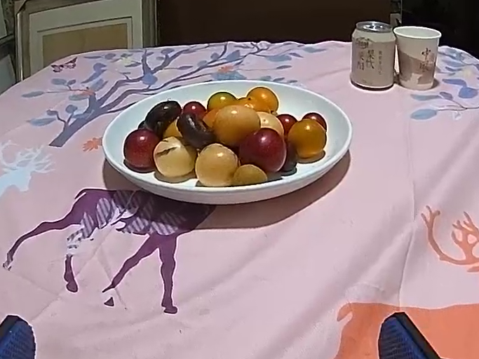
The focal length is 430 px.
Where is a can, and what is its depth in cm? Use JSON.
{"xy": [374, 43], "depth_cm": 54.1}
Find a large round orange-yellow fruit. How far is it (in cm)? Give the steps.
Pixel: (234, 123)
Opposite edges: (215, 137), (251, 109)
Apparent size = √((251 - 215)² + (137 - 109)²) = 46 px
Actual size ≈ 4.2 cm
Depth = focal length · actual size / apparent size = 430 · 4.2 / 46 = 39.3 cm
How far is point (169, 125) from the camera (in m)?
0.43
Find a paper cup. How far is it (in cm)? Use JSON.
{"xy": [417, 43], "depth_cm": 52.8}
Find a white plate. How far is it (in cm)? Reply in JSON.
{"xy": [297, 100], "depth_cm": 50.4}
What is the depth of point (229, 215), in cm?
37.0
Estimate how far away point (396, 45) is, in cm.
56.0
